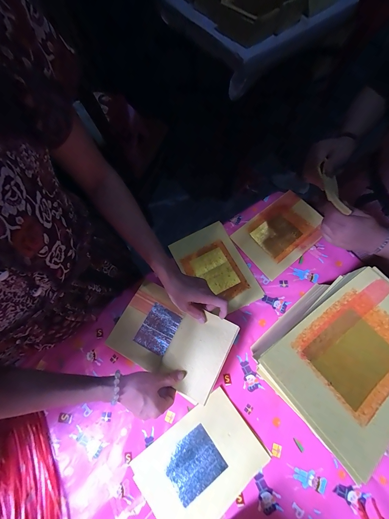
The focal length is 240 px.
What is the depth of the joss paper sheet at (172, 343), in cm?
49.6
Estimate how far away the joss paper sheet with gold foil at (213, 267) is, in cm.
61.1
